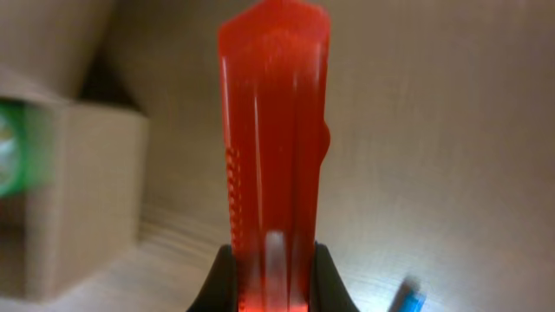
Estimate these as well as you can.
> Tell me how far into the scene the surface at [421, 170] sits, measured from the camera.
around 24.2 centimeters
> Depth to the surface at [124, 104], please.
around 26.8 centimeters
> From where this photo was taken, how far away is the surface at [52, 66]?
around 27.1 centimeters
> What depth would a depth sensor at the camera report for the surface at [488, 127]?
around 23.3 centimeters
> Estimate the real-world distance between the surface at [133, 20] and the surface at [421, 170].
around 29.4 centimeters
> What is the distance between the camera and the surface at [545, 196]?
around 23.3 centimeters
